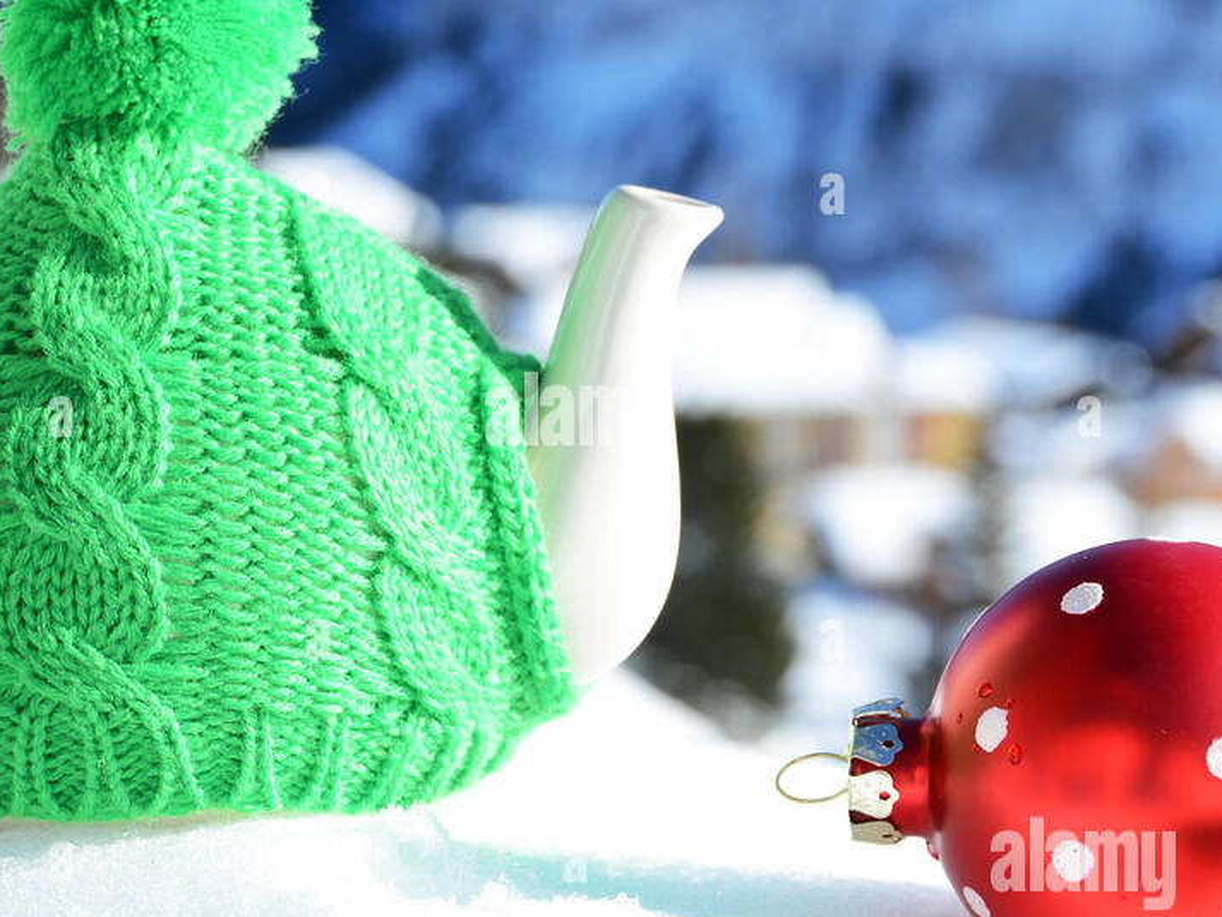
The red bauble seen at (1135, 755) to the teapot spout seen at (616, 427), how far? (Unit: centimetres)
11.8 cm
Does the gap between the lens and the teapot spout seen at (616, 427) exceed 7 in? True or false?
true
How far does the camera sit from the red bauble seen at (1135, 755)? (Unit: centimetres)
39.9 cm
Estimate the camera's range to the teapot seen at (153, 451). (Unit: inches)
16.3 in
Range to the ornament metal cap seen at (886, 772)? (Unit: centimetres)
43.3 cm
